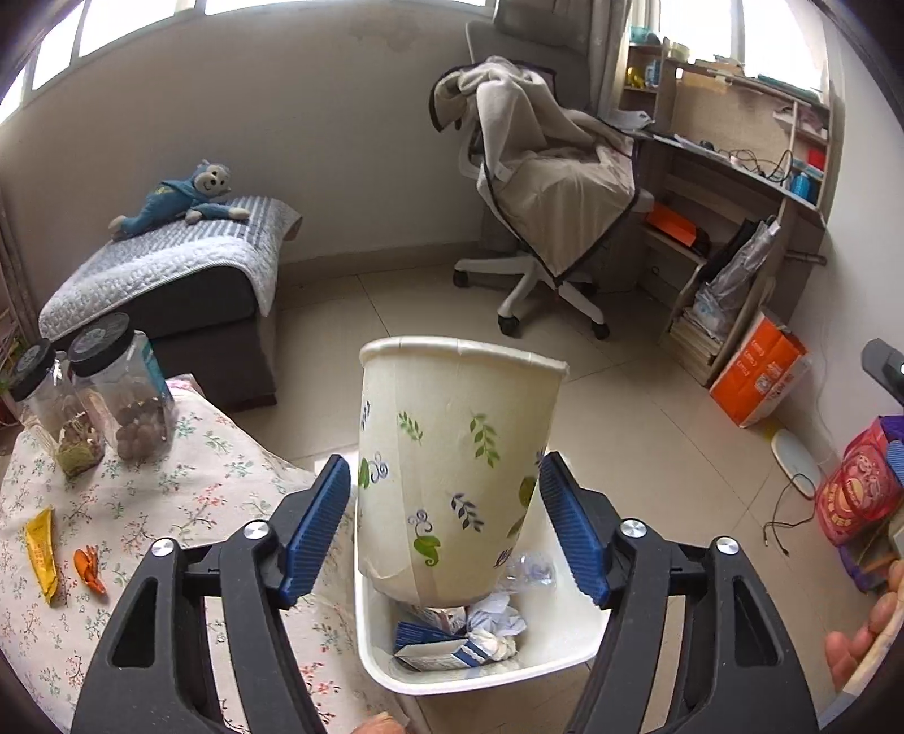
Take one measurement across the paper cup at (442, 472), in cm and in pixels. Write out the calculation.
True size ≈ 5.2 cm
Endpoints: (359, 460), (534, 487)
Size in pixels = √((534 − 359)² + (487 − 460)²) = 177 px
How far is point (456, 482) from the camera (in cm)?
8.5
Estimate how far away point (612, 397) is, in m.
0.850
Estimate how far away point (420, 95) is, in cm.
89.2
